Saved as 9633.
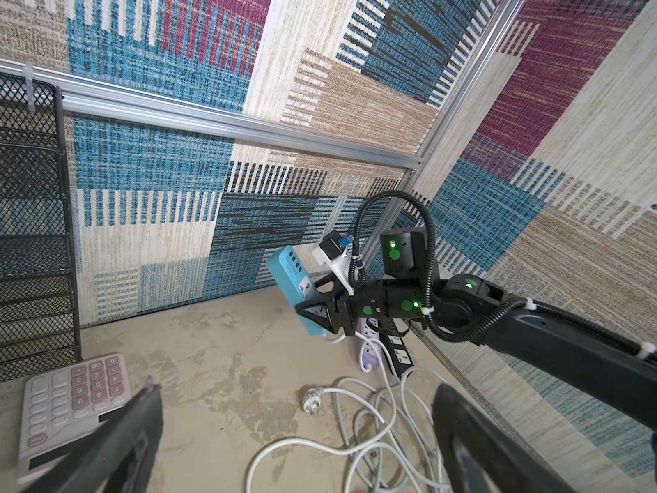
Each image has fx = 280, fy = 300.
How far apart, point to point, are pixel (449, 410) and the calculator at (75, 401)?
About 493 millimeters.
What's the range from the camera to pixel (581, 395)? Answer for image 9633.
About 649 millimeters.
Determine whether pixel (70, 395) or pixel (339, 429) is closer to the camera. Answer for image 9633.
Pixel (70, 395).
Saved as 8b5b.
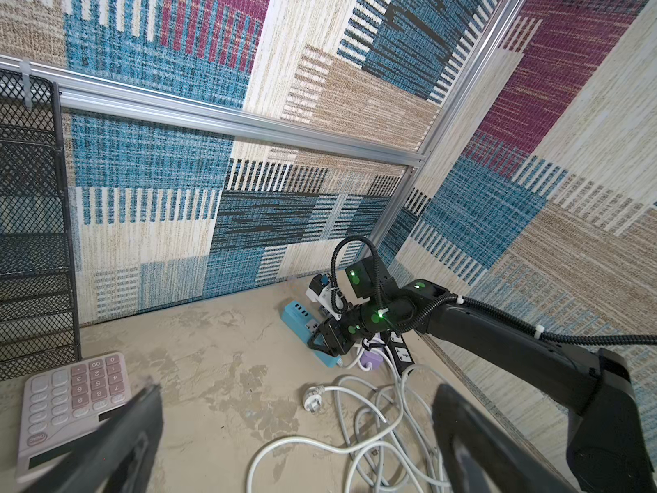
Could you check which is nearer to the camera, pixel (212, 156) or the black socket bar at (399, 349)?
Pixel (212, 156).
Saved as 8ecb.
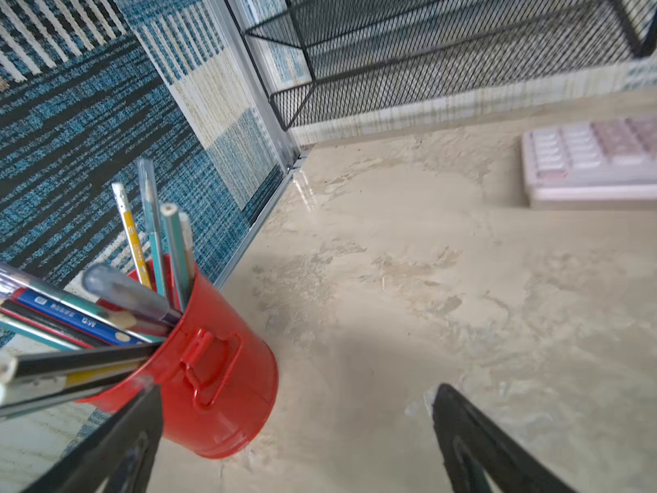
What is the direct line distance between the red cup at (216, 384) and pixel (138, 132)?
About 305 millimeters.
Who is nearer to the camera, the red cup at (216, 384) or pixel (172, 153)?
The red cup at (216, 384).
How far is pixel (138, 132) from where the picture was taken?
About 313 millimeters.
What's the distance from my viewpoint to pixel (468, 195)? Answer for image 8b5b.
About 755 millimeters.
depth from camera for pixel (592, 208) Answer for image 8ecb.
About 234 millimeters.
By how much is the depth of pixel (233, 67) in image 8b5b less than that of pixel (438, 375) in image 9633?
365 millimeters.
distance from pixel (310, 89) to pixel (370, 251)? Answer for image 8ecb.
About 283 millimeters.
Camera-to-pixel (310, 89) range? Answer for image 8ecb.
About 427 millimeters.
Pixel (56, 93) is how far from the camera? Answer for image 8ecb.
About 242 millimeters.
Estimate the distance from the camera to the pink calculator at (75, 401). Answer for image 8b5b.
About 349 millimeters.
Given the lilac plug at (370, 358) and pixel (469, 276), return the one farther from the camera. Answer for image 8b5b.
Pixel (469, 276).
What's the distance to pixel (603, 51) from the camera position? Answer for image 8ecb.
About 301 millimeters.
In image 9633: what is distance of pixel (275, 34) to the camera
About 369 millimeters.
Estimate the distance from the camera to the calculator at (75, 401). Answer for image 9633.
About 350 millimeters.
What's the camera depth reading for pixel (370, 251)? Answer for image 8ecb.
About 286 millimeters.
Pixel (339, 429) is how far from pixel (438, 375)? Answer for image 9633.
About 324 millimeters.
